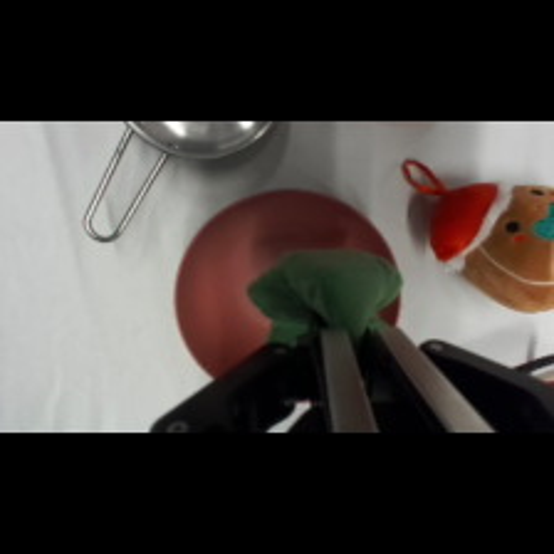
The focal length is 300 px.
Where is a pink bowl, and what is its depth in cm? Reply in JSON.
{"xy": [228, 290], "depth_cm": 27.1}
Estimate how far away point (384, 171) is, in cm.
26.5
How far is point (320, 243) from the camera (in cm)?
26.8
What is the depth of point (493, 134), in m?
0.26
